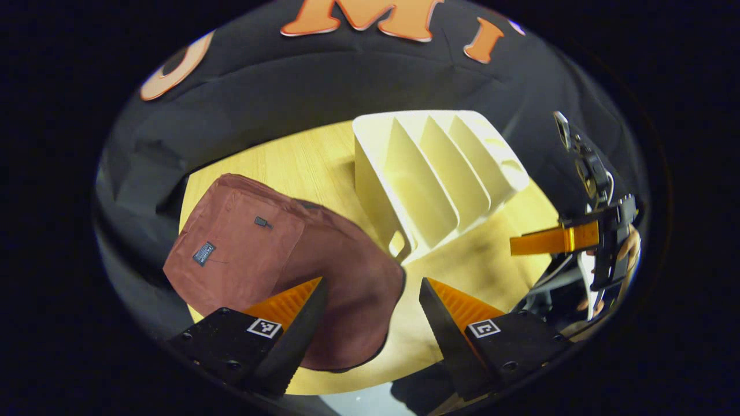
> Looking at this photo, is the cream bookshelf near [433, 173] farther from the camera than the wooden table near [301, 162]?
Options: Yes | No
No
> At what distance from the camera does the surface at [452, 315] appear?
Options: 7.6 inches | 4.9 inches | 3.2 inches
3.2 inches
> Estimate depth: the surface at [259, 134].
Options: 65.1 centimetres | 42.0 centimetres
42.0 centimetres
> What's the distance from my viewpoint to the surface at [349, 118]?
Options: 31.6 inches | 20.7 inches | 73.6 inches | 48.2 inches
20.7 inches
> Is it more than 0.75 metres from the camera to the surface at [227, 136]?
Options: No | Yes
No
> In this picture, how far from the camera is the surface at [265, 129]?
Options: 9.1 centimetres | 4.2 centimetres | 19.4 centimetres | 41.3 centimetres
41.3 centimetres
